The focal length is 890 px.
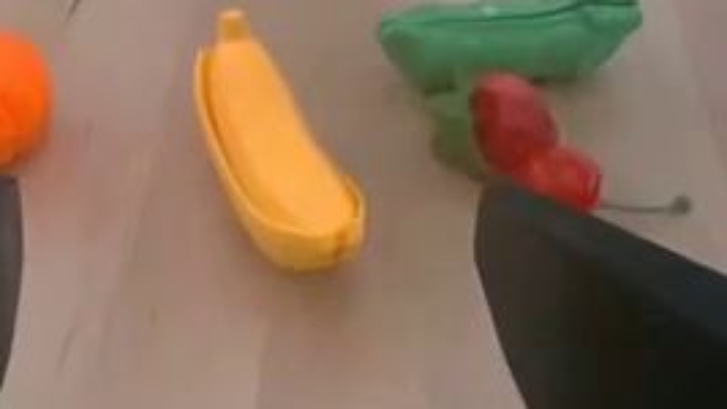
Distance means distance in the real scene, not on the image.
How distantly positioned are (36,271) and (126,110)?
0.251ft

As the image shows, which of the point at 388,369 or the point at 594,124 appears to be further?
the point at 594,124

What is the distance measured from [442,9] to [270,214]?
11.1 centimetres

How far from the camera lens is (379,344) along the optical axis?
0.905ft

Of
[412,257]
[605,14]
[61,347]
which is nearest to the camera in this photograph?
[61,347]

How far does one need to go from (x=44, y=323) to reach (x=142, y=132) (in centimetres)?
8.4

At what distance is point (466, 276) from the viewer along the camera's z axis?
0.963 ft

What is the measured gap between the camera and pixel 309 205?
0.26 m

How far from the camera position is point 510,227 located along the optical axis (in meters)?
0.11

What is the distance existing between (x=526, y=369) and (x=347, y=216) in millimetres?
160

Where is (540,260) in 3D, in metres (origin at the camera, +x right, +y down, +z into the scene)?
(0.018, 0.005, 0.100)

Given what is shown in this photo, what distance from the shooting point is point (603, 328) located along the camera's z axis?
0.09m

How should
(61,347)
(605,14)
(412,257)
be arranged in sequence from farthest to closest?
(605,14), (412,257), (61,347)

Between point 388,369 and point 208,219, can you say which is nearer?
point 388,369

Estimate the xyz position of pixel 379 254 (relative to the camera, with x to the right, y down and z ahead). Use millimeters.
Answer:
(4, 16, 296)

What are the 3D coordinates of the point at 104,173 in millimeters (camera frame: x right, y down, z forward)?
(-92, -10, 308)

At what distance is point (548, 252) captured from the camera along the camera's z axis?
3.87 inches

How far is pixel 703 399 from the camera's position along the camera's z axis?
0.08 m

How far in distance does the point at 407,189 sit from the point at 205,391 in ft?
0.33

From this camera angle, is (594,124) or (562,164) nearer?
(562,164)

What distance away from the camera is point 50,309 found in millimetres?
273

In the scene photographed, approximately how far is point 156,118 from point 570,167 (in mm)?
144

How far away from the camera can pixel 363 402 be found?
264 millimetres
